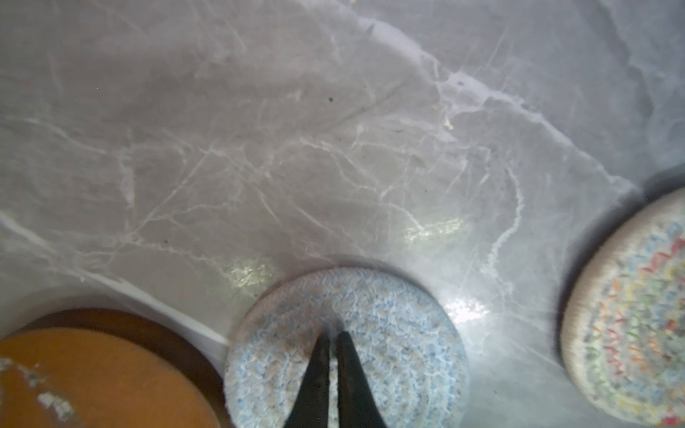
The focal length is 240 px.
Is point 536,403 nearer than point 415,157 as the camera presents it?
No

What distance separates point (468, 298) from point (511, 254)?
24 millimetres

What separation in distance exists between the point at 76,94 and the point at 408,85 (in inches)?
4.48

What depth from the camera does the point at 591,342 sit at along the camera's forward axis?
96mm

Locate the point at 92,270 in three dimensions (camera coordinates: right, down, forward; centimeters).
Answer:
(-9.5, 2.2, 9.5)

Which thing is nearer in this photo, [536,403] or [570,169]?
[570,169]

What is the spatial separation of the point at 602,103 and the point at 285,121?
0.371 ft

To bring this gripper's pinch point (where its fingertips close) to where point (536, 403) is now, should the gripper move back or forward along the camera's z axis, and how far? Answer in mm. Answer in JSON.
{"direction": "forward", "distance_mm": 18}

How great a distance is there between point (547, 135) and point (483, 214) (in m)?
0.034

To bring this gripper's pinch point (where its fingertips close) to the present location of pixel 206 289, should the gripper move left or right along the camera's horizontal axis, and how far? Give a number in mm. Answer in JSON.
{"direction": "left", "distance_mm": 51}

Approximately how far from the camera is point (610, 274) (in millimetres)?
91

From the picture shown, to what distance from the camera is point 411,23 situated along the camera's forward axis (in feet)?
0.259

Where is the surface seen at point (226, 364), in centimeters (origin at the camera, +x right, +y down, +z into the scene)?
(-4.4, 5.9, 9.9)

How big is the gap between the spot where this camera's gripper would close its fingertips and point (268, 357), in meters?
0.026

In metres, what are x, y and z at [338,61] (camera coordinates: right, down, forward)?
(0.002, -0.047, 0.081)

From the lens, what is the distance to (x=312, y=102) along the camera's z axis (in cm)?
8.4

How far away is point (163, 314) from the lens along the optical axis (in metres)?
0.099

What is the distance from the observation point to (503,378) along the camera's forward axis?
4.29 inches

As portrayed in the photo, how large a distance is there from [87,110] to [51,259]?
57mm

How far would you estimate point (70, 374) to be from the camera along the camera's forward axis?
9.2 cm

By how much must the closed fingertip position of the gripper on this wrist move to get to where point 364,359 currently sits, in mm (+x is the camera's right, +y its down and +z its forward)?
(13, 6, 3)

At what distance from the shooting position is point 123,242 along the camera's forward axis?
9.3 cm

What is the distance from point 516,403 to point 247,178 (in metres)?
0.153

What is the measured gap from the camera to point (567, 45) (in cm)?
8.1
